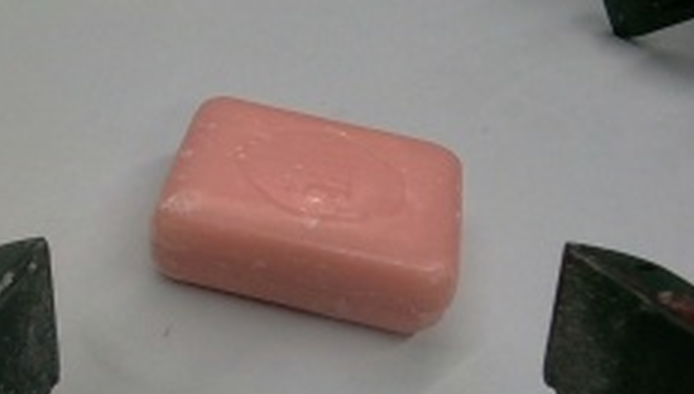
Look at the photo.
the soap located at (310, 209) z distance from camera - 16.3 centimetres
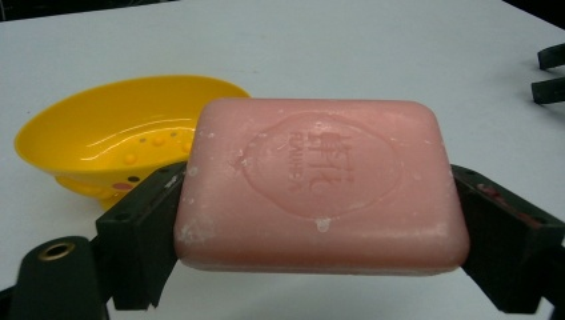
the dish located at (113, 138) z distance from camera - 19.0 centimetres
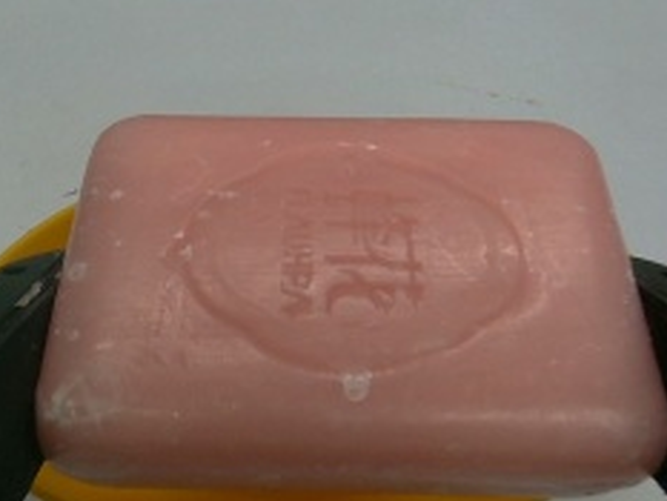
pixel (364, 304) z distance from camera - 7.6 centimetres
